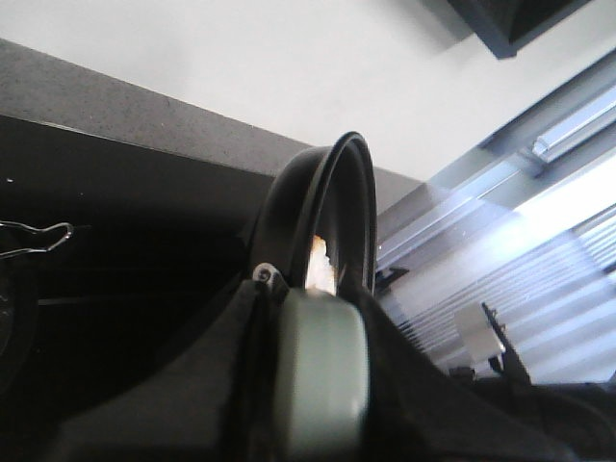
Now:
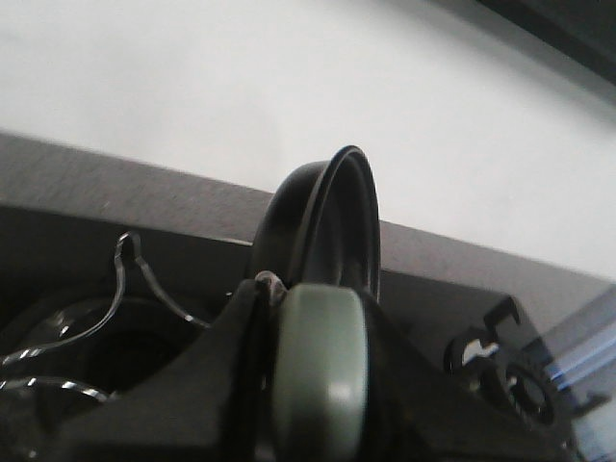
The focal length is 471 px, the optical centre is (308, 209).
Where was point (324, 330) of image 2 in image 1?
moved
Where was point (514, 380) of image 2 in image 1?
hidden
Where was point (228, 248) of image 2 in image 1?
[9, 131]
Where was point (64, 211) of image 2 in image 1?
out of view
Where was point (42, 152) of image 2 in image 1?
out of view
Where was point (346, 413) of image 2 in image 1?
moved
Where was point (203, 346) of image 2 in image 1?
on the gripper
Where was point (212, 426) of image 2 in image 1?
on the gripper
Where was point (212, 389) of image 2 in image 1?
on the gripper
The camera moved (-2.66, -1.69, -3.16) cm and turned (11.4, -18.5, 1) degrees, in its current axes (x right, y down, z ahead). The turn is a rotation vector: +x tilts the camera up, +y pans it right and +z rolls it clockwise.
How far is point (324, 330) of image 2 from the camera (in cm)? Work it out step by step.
Same point in image 1: it moved, so can't triangulate
Estimated depth ≈ 9.1 cm
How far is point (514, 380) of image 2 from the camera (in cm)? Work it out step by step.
Same point in image 1: hidden, so can't triangulate
Estimated depth ≈ 54.1 cm
